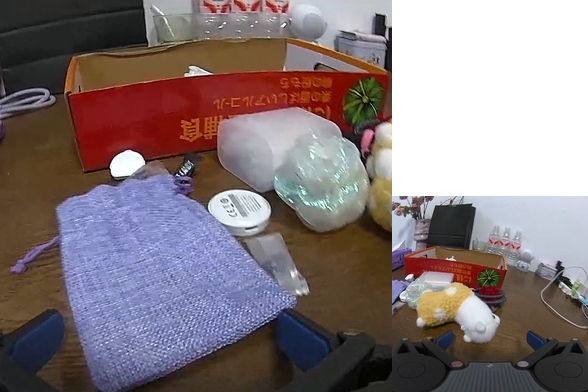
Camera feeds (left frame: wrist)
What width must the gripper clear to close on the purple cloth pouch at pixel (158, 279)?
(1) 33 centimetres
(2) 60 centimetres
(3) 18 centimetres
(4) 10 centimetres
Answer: 4
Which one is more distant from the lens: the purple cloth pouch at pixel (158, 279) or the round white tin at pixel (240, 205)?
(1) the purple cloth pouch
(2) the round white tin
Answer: 2
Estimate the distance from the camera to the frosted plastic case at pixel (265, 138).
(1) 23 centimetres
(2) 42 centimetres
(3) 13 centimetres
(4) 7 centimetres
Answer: 1
